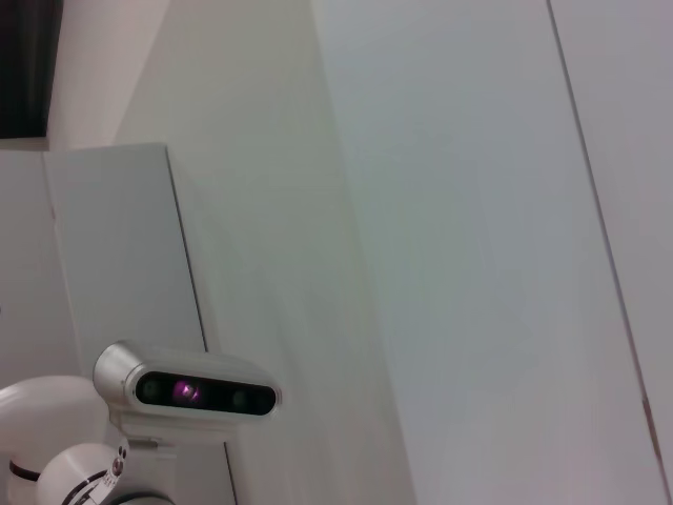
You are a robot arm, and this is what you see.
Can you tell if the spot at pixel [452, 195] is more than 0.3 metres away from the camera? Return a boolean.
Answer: True
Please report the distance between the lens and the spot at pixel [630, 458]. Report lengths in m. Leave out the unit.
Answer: 0.545
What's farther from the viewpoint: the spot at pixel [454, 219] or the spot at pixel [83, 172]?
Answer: spot at pixel [83, 172]
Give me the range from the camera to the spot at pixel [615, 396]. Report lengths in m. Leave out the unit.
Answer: 0.548
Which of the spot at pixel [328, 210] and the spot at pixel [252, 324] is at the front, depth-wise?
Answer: spot at pixel [328, 210]
